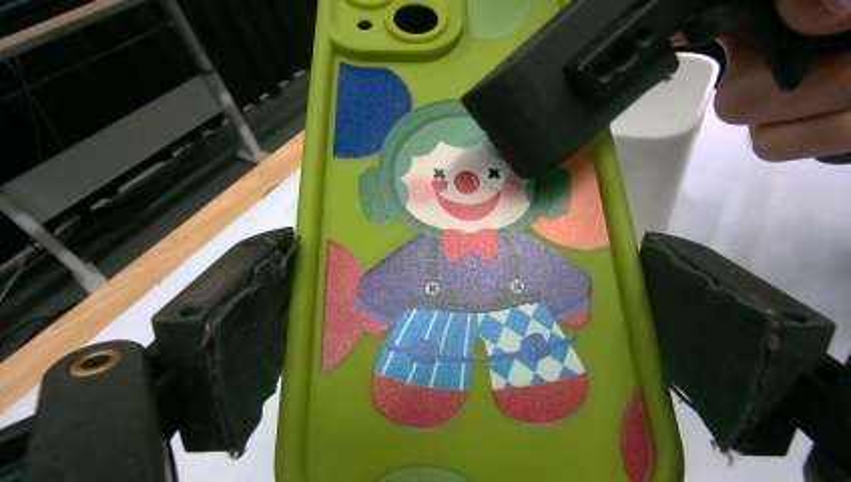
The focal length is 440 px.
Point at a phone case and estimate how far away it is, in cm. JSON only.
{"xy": [474, 366], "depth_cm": 7.7}
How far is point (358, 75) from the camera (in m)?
0.10
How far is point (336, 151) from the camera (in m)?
0.09
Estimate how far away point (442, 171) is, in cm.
9.1
